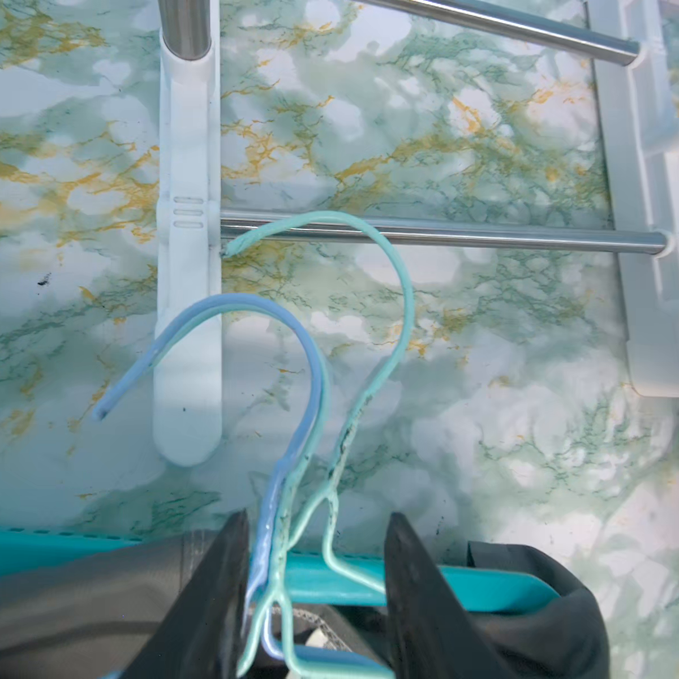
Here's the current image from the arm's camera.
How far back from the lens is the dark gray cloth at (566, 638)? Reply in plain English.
From the viewpoint of this photo, the dark gray cloth at (566, 638) is 15.5 cm away.
